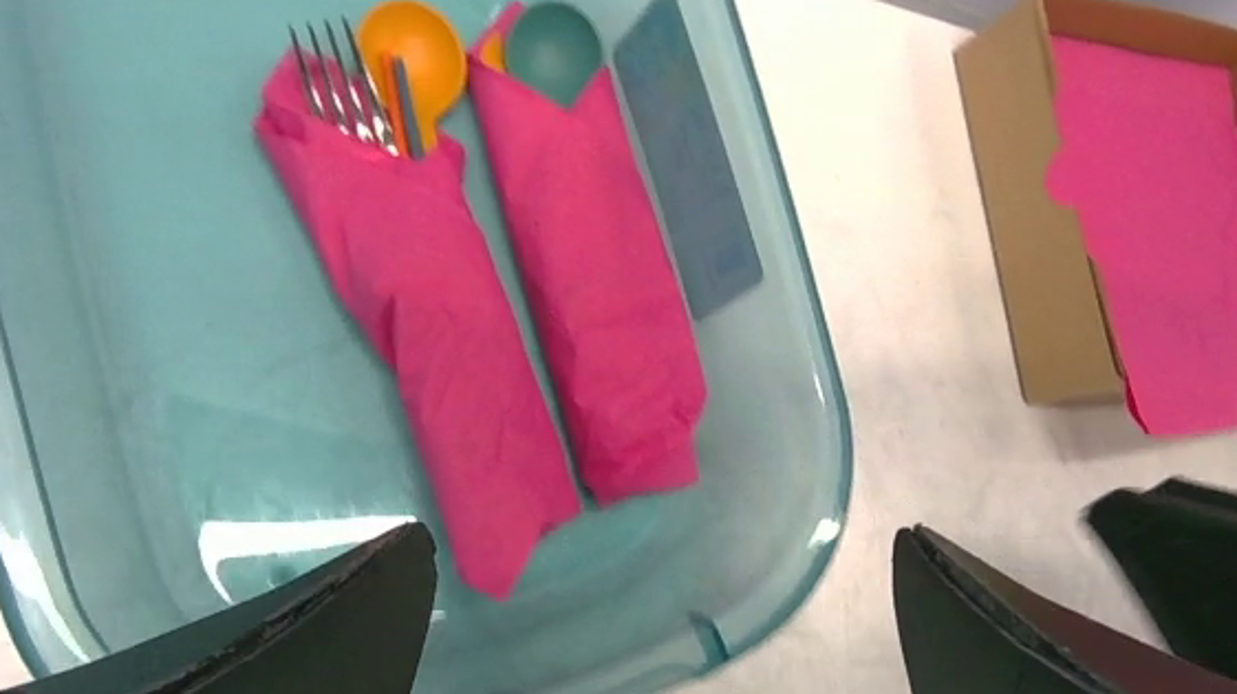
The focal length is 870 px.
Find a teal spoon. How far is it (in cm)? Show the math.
Position in the image: (554, 53)
Endpoints: (515, 25), (594, 72)
Size in the image = √((594 − 515)² + (72 − 25)²) = 92 px
Physical size ≈ 3.8 cm
Distance from the camera = focal length × physical size / size in the image = 870 × 3.8 / 92 = 35.9 cm
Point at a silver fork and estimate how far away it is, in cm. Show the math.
Position in the image: (342, 98)
Endpoints: (308, 104), (372, 79)
Size in the image = √((372 − 308)² + (104 − 79)²) = 69 px
Physical size ≈ 2.6 cm
Distance from the camera = focal length × physical size / size in the image = 870 × 2.6 / 69 = 32.8 cm
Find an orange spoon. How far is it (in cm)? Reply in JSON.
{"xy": [406, 31], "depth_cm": 33.2}
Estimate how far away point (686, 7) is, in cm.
32.6
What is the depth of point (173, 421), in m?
0.29
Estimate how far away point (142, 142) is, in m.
0.30
